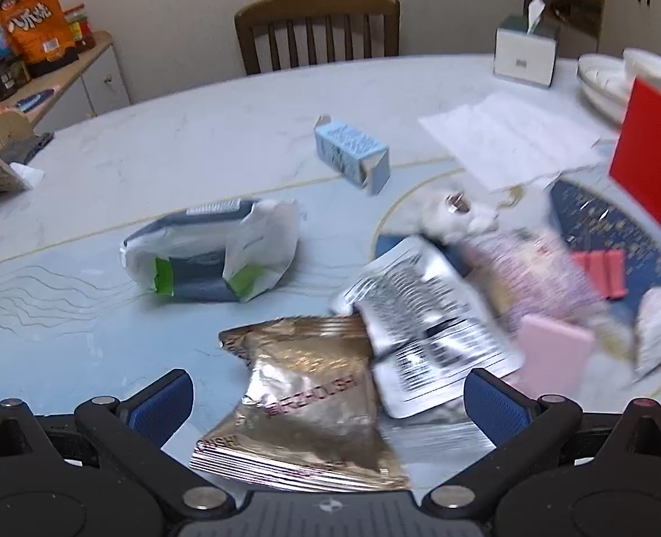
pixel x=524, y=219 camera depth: 12.2 inches.
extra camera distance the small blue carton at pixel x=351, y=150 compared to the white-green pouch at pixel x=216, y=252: 3.8 inches.
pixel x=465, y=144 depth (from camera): 15.4 inches.
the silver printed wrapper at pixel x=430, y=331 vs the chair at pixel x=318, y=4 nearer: The silver printed wrapper.
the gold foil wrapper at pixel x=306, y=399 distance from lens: 7.1 inches.
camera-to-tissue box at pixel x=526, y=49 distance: 18.8 inches.
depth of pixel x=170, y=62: 41.8 inches.
